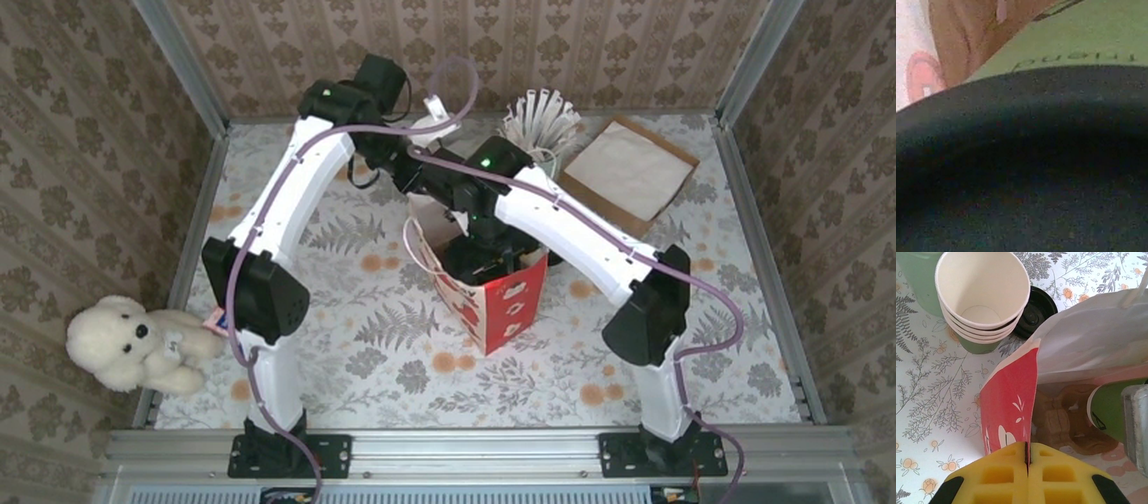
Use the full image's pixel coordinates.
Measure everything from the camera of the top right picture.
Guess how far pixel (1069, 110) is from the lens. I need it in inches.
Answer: 2.0
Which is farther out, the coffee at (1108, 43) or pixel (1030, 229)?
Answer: coffee at (1108, 43)
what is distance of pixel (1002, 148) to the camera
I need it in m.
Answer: 0.059
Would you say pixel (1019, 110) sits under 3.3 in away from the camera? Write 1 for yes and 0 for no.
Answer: 1
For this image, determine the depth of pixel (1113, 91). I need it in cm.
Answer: 5.1
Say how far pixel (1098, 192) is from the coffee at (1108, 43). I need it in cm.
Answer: 3.4
